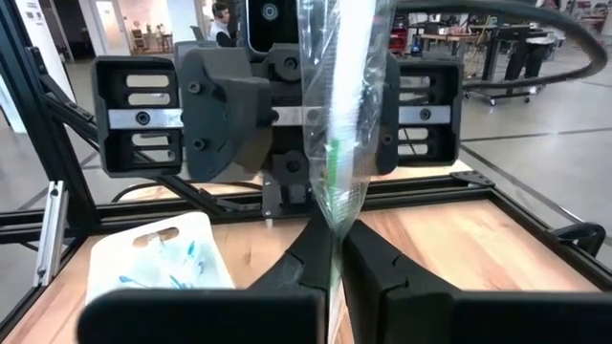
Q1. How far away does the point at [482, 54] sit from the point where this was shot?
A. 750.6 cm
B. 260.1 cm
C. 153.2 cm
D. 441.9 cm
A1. D

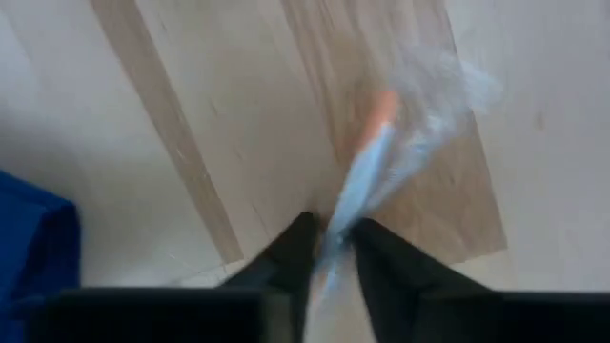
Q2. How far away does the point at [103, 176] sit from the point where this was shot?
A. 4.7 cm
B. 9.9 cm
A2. B

